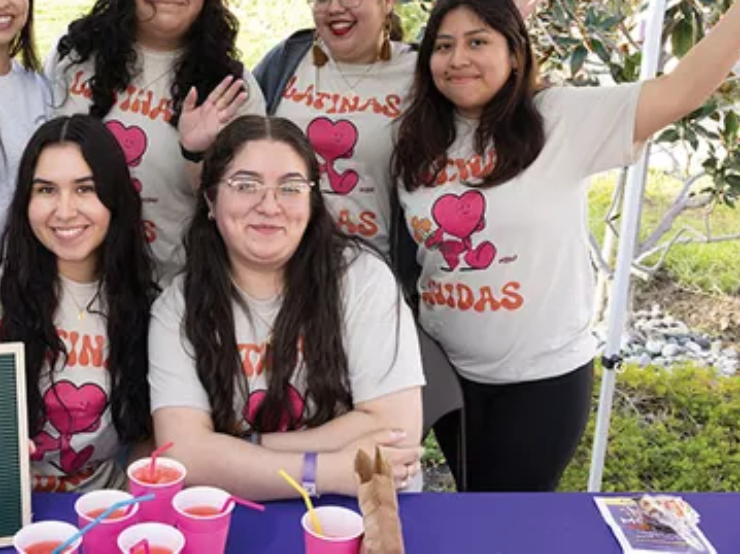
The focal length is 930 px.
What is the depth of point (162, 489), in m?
1.367
